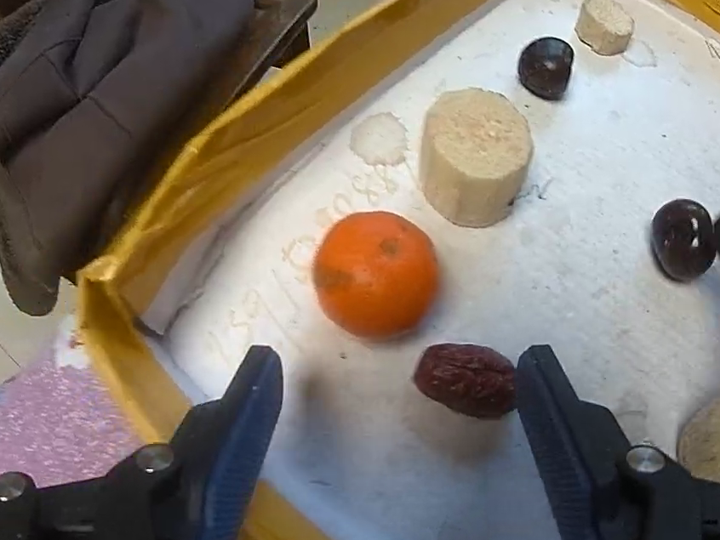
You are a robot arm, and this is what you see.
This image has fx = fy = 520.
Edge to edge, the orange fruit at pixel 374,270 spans thirty-three millimetres.
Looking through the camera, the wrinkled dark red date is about one hundred thirty-two millimetres away.
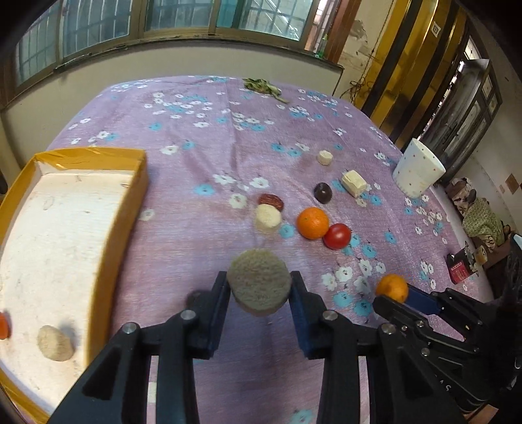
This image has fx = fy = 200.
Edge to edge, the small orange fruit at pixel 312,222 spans thirty-four millimetres.
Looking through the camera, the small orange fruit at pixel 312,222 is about two hundred one millimetres away.
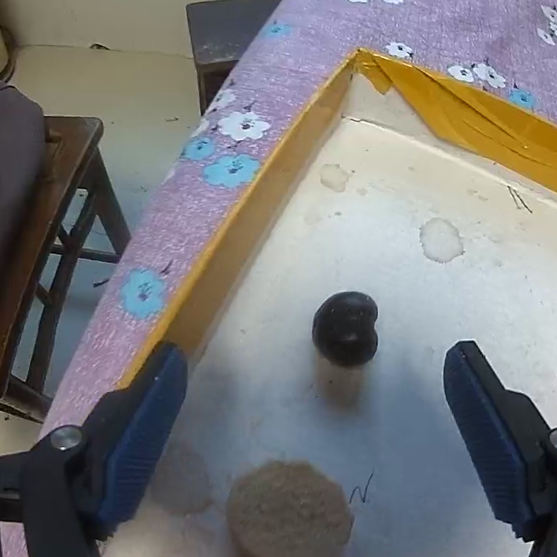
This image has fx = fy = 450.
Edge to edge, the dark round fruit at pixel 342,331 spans twenty-one millimetres.
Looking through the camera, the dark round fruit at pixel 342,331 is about one hundred forty-seven millimetres away.
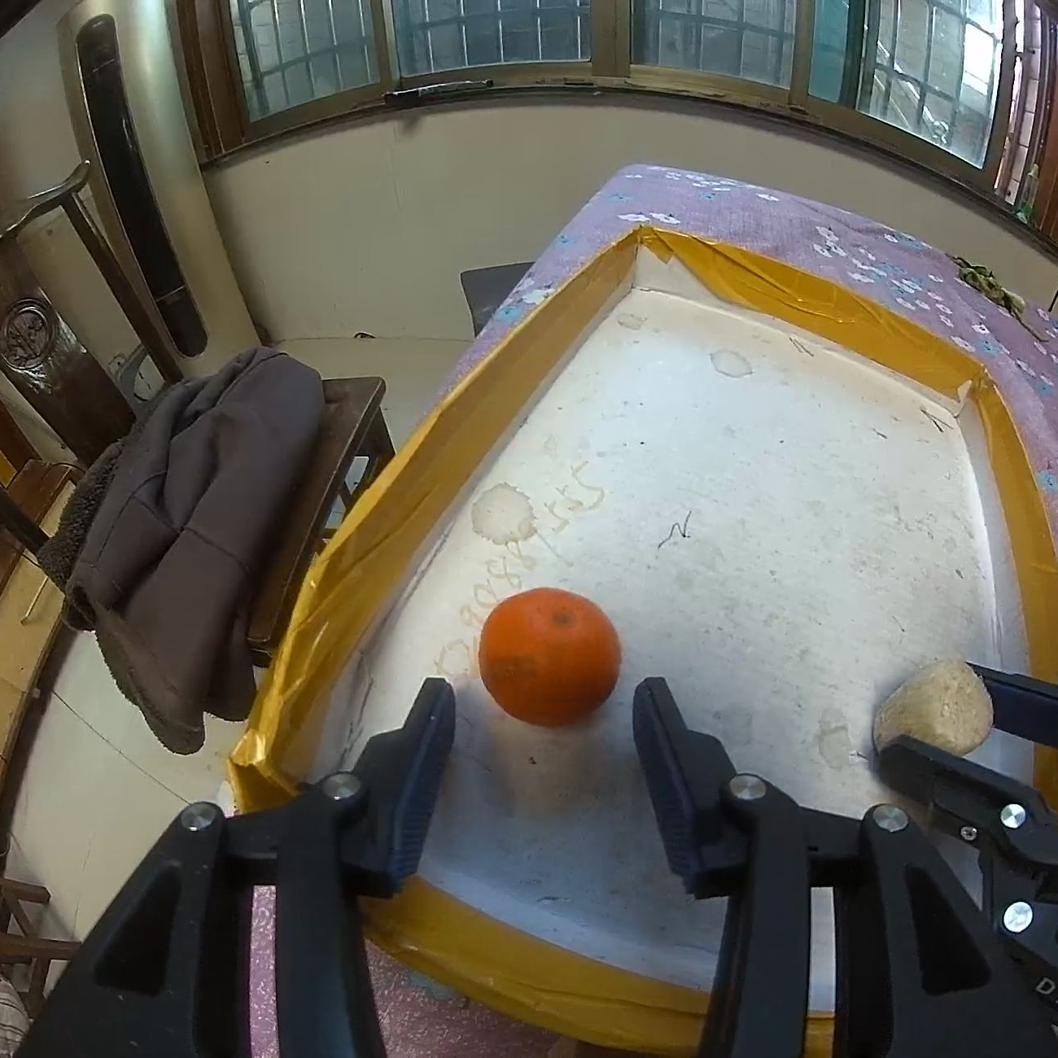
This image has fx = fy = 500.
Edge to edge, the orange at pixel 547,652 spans thirty-four millimetres.
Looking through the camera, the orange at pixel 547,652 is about one hundred ten millimetres away.
